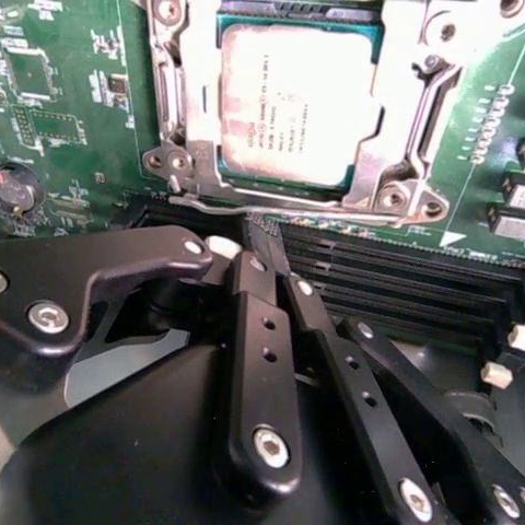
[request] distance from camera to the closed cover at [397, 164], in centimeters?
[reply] ~12.4 cm
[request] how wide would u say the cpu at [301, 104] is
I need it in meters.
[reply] ~0.043 m
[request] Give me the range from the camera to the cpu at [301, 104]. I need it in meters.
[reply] ~0.119 m
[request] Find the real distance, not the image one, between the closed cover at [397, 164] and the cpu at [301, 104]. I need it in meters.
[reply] ~0.033 m
